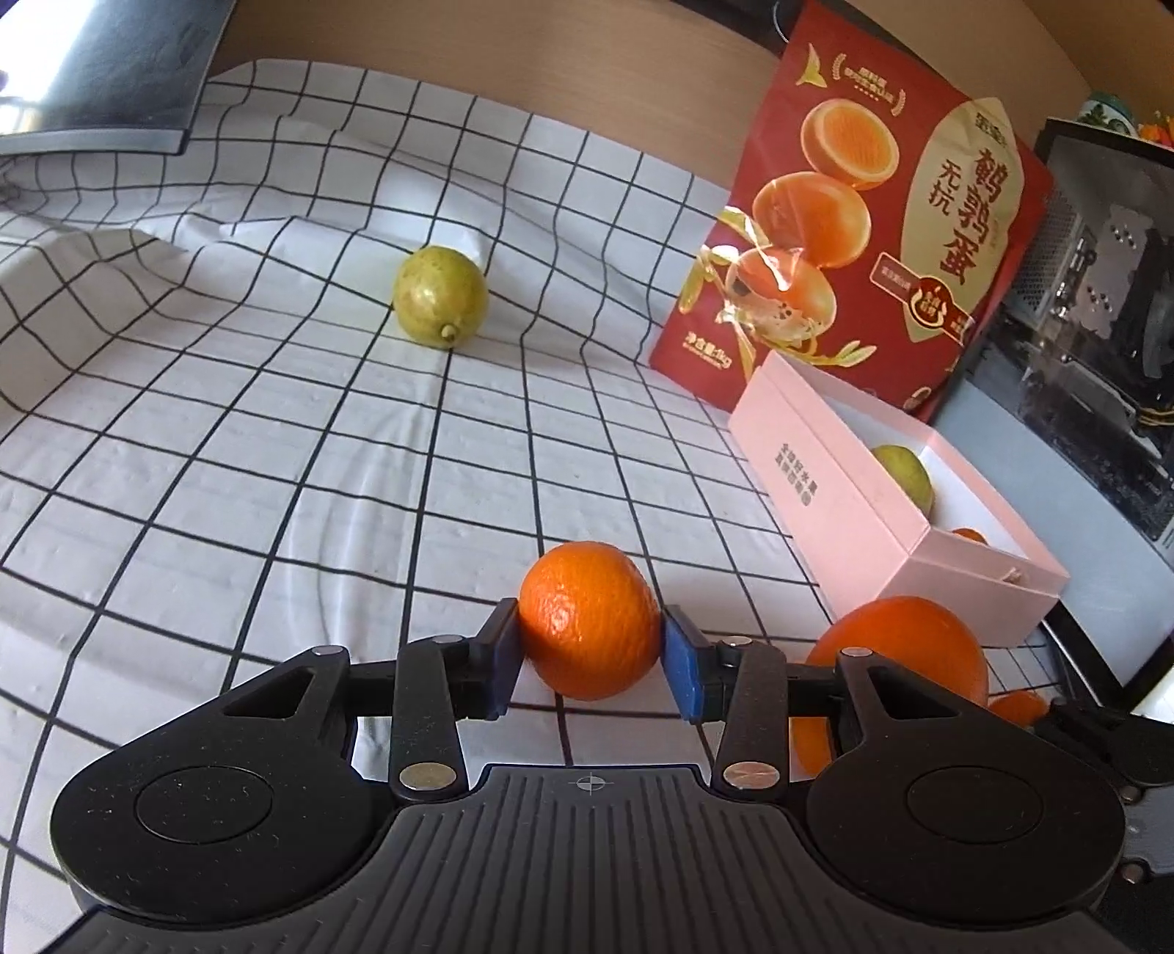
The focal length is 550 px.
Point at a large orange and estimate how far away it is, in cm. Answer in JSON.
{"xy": [588, 610], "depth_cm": 12.7}
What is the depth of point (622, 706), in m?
0.162
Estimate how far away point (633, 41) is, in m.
0.329
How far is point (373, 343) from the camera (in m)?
0.297
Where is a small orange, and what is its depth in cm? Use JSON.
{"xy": [1021, 707], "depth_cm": 17.0}
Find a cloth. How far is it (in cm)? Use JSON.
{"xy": [238, 475], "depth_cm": 17.4}
